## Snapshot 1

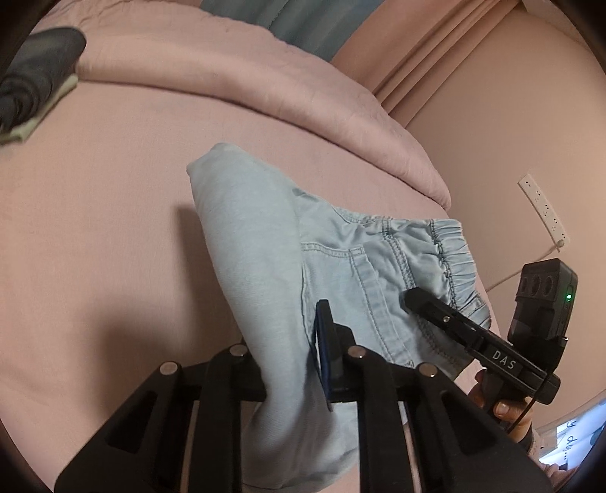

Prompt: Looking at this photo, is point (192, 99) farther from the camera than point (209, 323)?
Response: Yes.

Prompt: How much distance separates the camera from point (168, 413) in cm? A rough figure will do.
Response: 5

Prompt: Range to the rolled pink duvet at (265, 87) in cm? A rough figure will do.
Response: 31

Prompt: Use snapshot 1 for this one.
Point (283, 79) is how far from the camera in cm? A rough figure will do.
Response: 32

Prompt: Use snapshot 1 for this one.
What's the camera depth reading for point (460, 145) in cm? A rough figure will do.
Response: 104

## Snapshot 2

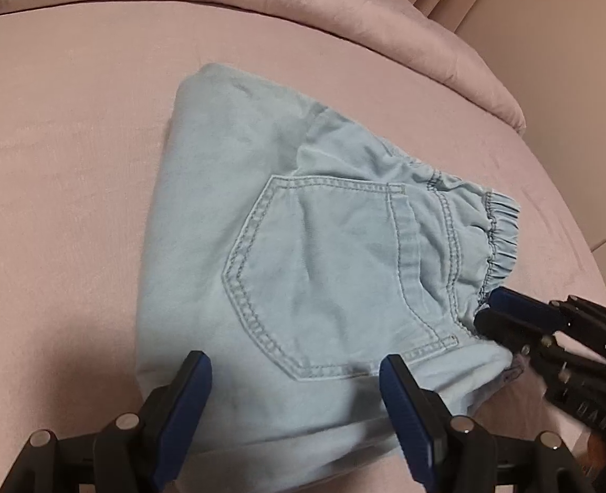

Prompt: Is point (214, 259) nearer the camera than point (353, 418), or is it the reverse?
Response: point (353, 418)

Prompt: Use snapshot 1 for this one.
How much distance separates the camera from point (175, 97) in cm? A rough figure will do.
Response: 25

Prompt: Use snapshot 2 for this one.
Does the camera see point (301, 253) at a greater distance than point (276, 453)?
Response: Yes.

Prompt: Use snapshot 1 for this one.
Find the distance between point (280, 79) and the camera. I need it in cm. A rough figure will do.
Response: 31

